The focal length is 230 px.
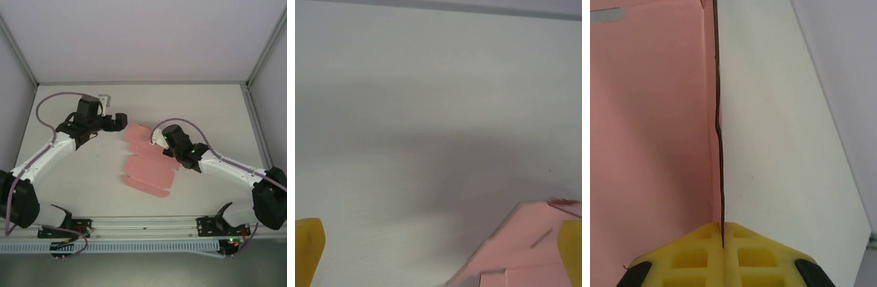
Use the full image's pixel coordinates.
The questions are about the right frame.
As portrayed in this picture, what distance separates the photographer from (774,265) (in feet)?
0.22

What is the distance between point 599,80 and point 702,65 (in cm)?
10.9

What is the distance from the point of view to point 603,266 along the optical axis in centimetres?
16.8

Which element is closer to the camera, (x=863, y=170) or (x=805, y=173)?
(x=805, y=173)

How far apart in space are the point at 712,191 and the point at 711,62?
144 millimetres

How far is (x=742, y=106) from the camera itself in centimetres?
29.9

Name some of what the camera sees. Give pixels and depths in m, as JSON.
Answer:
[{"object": "paper box", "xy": [627, 137], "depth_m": 0.189}]

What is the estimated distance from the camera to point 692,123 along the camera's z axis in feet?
0.77

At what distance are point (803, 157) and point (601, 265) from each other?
31.0 cm

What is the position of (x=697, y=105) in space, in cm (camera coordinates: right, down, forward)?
(-3.7, -3.9, 24.2)

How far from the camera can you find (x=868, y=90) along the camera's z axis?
0.43 meters

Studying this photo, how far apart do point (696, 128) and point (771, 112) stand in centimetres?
14.0

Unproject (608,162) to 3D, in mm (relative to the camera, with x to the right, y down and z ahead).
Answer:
(-97, 15, 175)

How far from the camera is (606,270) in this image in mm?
169

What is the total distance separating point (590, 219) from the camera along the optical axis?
0.535ft

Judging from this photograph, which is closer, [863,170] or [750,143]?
[750,143]

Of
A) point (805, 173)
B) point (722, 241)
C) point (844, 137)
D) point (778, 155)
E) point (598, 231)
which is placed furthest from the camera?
point (844, 137)

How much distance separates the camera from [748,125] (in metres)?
0.30
